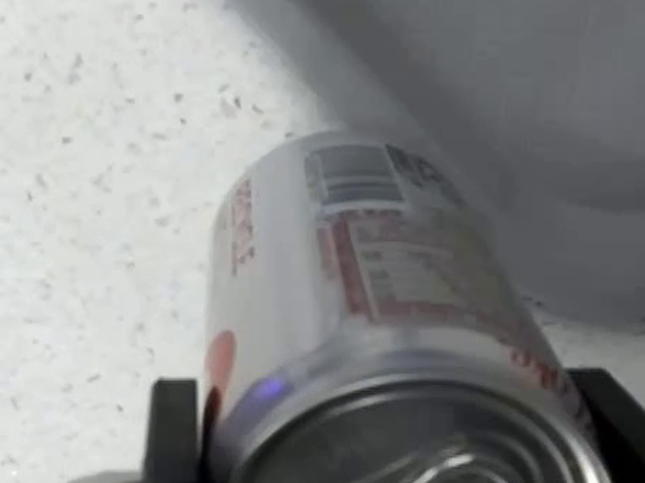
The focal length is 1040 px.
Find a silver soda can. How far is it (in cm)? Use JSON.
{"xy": [411, 479], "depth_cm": 14.2}
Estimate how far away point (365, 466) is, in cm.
14.2
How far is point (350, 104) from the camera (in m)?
0.22
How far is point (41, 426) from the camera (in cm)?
27.2
